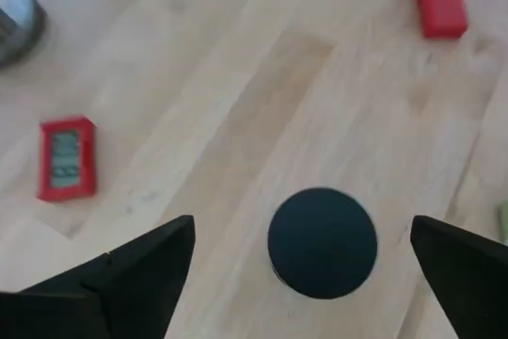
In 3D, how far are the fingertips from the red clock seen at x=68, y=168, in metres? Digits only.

0.198

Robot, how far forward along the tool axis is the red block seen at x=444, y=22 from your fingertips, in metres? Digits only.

0.186

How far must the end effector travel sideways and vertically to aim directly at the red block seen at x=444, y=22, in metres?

right: 0.132 / up: 0.088

